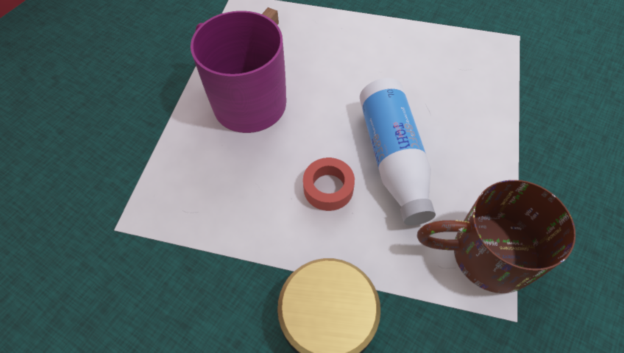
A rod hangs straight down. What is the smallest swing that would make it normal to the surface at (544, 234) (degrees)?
88 deg
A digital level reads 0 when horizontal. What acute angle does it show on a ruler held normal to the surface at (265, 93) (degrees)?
1 deg
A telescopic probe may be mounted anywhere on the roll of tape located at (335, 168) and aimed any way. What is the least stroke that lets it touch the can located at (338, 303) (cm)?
6 centimetres
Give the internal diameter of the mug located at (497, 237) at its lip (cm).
8 centimetres
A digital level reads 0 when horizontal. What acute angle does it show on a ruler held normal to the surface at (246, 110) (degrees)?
2 deg
